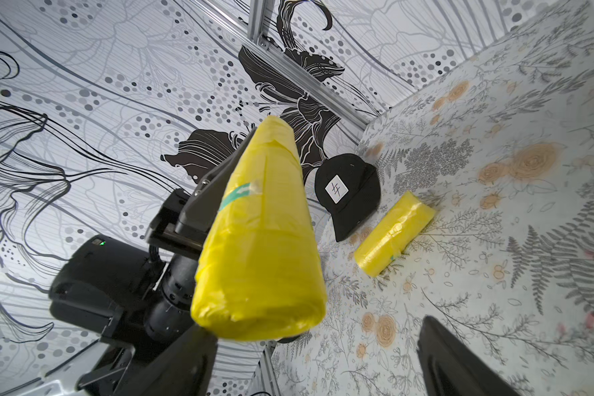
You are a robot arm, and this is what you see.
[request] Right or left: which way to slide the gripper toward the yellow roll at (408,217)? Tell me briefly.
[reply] Easy: right.
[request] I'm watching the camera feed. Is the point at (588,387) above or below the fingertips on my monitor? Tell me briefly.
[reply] In the photo, the point at (588,387) is below the fingertips.
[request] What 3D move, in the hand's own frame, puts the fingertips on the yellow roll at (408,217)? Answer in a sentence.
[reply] It's 12.8 cm to the right, 7.7 cm down and 21.6 cm forward.
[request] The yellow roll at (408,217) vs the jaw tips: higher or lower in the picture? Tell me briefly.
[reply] In the picture, the yellow roll at (408,217) appears higher than the jaw tips.
